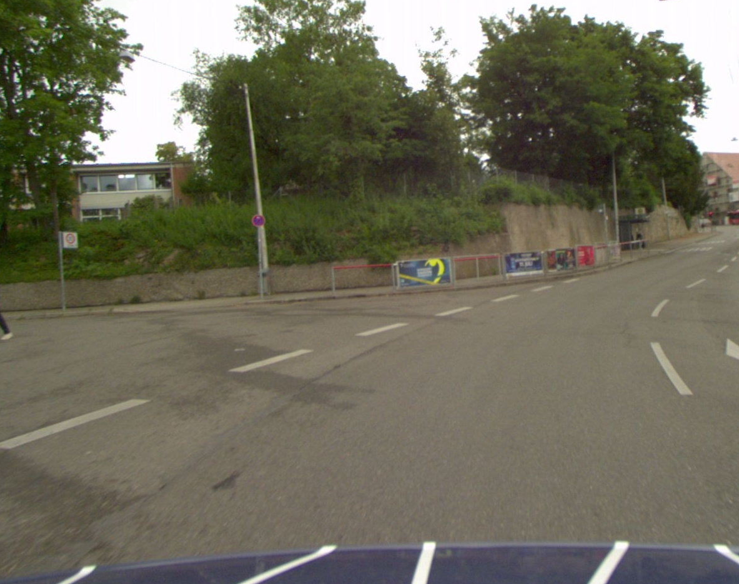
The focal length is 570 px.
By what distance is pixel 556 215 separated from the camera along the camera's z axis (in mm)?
32256

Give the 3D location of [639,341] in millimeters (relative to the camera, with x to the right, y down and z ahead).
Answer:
(4847, 891, 9713)

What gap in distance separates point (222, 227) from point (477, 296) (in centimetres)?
1192

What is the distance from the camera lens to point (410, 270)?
61.6 feet

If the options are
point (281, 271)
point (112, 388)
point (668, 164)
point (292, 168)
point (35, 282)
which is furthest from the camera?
point (668, 164)

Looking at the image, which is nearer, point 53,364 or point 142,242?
point 53,364

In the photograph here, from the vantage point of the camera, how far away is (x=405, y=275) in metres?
19.6

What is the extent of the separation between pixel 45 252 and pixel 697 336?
86.1ft

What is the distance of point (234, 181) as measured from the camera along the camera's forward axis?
30.0m

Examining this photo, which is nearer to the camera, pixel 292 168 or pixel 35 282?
pixel 35 282

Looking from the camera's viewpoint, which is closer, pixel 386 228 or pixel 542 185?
pixel 386 228

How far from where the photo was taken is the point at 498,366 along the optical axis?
8.48m

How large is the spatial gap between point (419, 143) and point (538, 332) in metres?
17.9

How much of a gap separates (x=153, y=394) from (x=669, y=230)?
68774mm

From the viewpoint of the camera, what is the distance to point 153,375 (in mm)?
8622

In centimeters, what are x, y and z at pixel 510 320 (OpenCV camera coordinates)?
(339, 66, 1317)

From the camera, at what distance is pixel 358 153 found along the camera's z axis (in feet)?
78.1

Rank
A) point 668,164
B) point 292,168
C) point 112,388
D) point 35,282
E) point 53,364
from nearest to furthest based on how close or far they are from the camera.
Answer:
point 112,388
point 53,364
point 35,282
point 292,168
point 668,164

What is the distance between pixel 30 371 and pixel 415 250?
627 inches

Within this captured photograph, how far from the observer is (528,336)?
433 inches

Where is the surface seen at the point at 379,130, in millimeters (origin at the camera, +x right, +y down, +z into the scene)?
(560, -7318, 25367)

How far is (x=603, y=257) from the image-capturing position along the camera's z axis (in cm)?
2515

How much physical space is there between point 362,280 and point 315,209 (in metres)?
5.16
